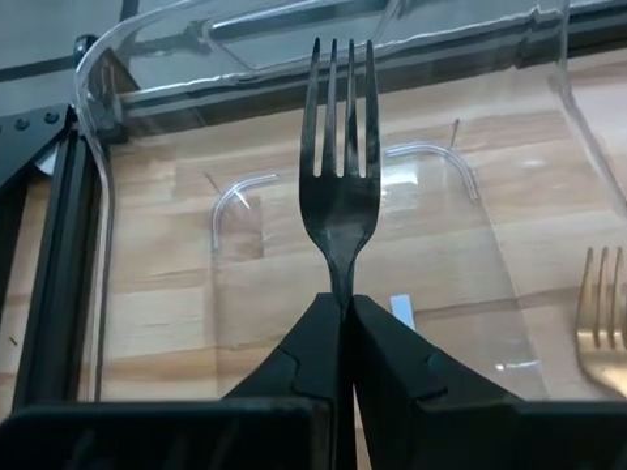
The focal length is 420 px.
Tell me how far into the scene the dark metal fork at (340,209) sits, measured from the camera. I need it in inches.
The dark metal fork at (340,209) sits about 4.4 inches away.
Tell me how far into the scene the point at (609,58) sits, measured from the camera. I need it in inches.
The point at (609,58) sits about 9.7 inches away.
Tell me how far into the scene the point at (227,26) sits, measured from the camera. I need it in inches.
The point at (227,26) sits about 9.5 inches away.
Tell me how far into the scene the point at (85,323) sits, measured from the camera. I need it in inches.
The point at (85,323) sits about 8.9 inches away.
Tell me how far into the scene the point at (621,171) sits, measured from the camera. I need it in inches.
The point at (621,171) sits about 8.6 inches away.
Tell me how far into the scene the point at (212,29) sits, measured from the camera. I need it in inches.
The point at (212,29) sits about 9.5 inches away.
